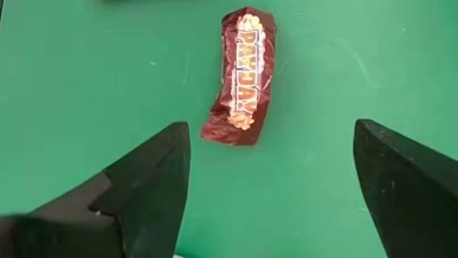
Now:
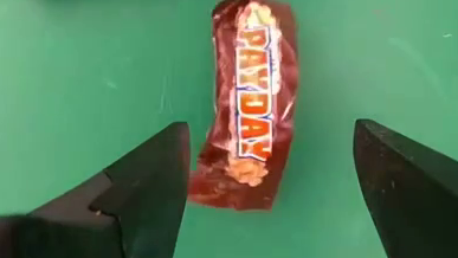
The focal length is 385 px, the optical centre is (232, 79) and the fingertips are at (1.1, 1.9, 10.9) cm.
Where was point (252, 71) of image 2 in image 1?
[246, 58]
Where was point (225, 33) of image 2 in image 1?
[230, 33]
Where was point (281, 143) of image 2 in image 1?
[262, 103]
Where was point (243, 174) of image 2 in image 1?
[238, 122]
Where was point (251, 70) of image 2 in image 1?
[245, 58]
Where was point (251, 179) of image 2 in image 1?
[243, 125]
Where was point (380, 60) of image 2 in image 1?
[328, 53]
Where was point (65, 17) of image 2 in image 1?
[124, 18]
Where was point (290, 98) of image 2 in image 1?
[269, 76]
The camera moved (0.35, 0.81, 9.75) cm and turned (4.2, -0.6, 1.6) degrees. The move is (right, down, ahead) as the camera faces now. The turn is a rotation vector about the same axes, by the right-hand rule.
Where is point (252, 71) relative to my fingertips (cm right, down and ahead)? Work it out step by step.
In image 1: (246, 58)
Lens distortion: small
Corrected for the turn = (246, 58) rotated by (-4.2, 0.6, -1.6) degrees = (250, 86)
Parallax in y = 86 - 71 = 15 px
Pixels from centre = 86 - 79 = 7 px
Depth = (focal length * move down - pixels from centre * move ahead) / parallax = (385 * 0.81 - 7 * 9.75) / 15 = (311.85 - 68.25) / 15 = 243.6 / 15 = 16.2 cm
Right of the camera = (x - centre x) * depth / focal length = (252 - 232) * 16.2 / 385 = 0.8 cm
Down from the camera = (y - centre y) * depth / focal length = (71 - 79) * 16.2 / 385 = -0.3 cm
Offset = (right, down, depth) - fingertips = (0.8, -0.3, 16.2) - (1.1, 1.9, 10.9) = (-0.3, -2.2, 5.3) cm
Between the fingers? no
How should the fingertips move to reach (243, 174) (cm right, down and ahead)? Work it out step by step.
In image 1: (238, 122)
Lens distortion: small
Corrected for the turn = (238, 122) rotated by (-4.2, 0.6, -1.6) degrees = (244, 151)
Parallax in y = 151 - 174 = -23 px
Pixels from centre = 151 - 79 = 72 px
Depth = (focal length * move down - pixels from centre * move ahead) / parallax = (385 * 0.81 - 72 * 9.75) / (-23) = (311.85 - 702) / (-23) = -390.15 / (-23) = 17.0 cm
Right of the camera = (x - centre x) * depth / focal length = (243 - 232) * 17.0 / 385 = 0.5 cm
Down from the camera = (y - centre y) * depth / focal length = (174 - 79) * 17.0 / 385 = 4.2 cm
Offset = (right, down, depth) - fingertips = (0.5, 4.2, 17.0) - (1.1, 1.9, 10.9) = (-0.6, 2.3, 6.1) cm
Between the fingers? no
